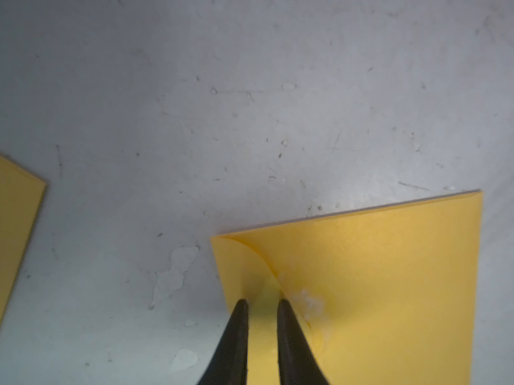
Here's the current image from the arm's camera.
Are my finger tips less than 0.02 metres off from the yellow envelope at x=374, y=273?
no
